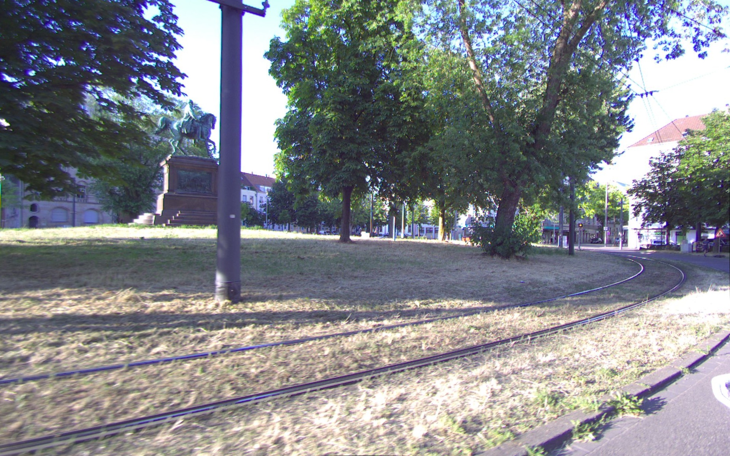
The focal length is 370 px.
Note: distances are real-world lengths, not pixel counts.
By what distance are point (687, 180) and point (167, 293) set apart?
155 feet

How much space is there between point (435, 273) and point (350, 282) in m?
3.33

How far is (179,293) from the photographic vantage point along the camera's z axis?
6.88 meters

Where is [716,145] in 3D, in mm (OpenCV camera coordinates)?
(31267, -7335, 33513)

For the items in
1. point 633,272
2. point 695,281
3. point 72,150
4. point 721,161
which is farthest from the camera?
point 721,161

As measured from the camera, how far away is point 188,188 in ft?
104

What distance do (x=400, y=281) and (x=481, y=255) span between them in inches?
317

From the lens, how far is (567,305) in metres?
7.93

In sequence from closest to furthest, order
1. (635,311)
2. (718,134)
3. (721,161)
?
(635,311), (718,134), (721,161)

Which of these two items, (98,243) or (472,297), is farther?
(98,243)

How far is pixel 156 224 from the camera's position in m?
27.1

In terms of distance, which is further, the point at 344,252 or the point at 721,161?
the point at 721,161

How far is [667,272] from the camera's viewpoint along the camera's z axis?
16039mm

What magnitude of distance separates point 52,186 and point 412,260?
394 inches

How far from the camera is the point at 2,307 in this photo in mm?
5350

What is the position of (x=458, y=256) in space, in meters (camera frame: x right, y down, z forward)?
(3.86, 1.05, 15.87)

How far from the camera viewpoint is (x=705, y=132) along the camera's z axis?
35.7 metres

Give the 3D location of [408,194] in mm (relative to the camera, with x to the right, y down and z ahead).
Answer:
(2325, -1973, 21416)

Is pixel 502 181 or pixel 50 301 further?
pixel 502 181

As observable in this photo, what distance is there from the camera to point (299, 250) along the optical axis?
15.0 m

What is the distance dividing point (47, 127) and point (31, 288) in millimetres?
3168

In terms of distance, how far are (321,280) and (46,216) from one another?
2953 inches

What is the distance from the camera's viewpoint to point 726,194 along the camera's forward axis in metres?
34.9
